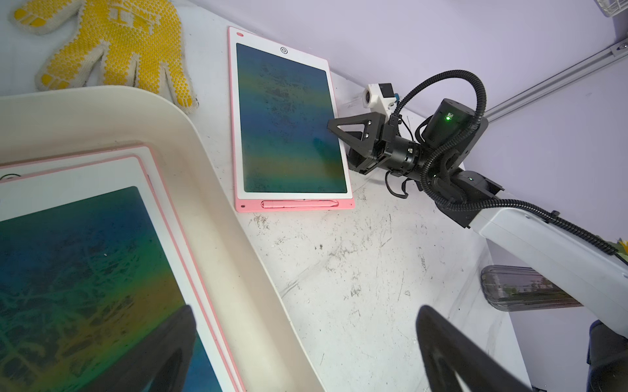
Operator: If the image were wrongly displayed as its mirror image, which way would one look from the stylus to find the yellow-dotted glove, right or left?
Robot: right
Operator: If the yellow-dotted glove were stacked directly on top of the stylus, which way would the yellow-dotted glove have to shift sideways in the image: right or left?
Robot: right
